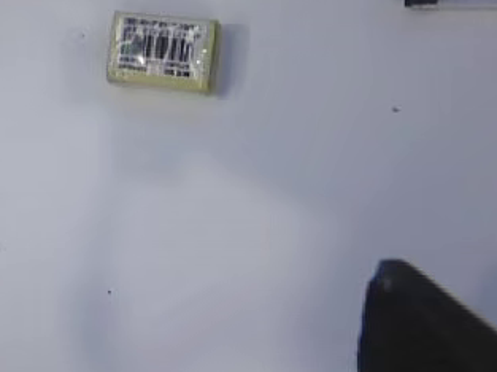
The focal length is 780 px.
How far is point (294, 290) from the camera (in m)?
0.228
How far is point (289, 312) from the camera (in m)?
0.228
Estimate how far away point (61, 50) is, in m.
0.251
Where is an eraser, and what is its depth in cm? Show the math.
Location: (164, 53)
Edge pixels: (109, 47), (218, 58)
Size in the image = √((218 - 109)² + (58 - 47)²) = 110 px
True size ≈ 3.3 cm
Distance = focal length · true size / size in the image = 780 · 3.3 / 110 = 23.4 cm
